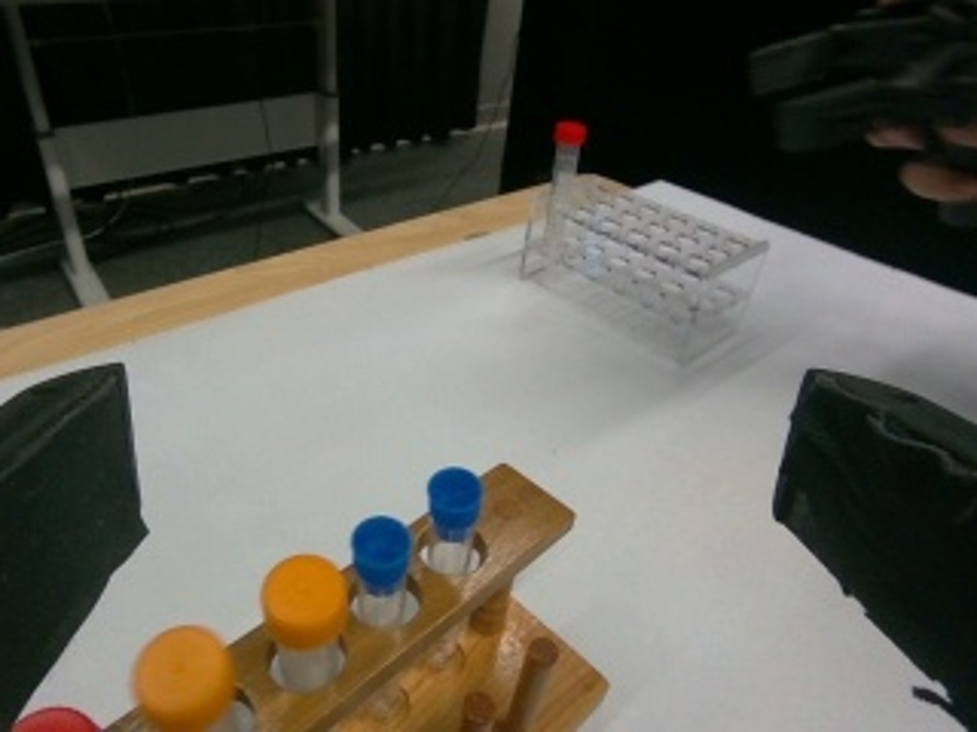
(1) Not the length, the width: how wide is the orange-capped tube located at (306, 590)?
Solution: roughly 1.9 centimetres
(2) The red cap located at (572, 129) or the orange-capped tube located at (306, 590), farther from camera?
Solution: the red cap
